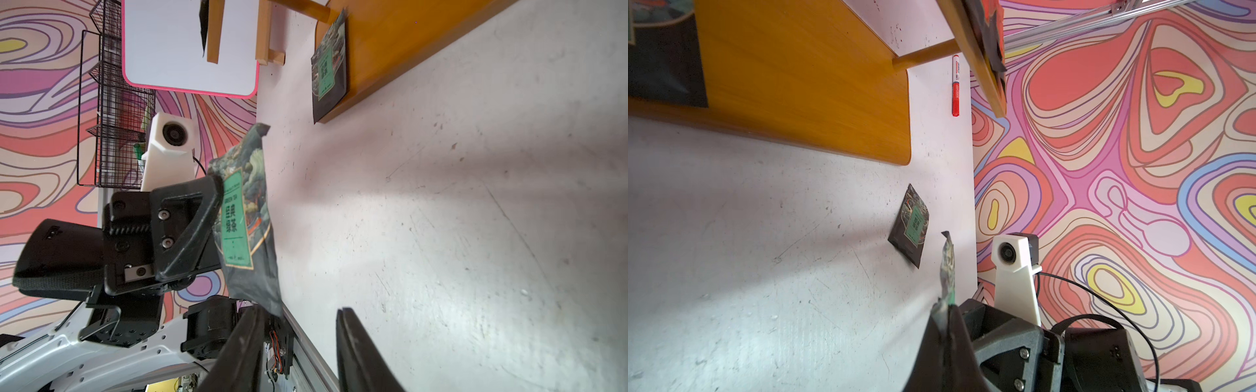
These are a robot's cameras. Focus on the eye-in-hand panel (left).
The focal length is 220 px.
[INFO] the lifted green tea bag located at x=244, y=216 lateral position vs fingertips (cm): 3.3 to the left
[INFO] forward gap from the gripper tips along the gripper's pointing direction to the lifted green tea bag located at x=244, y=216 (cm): 3.9
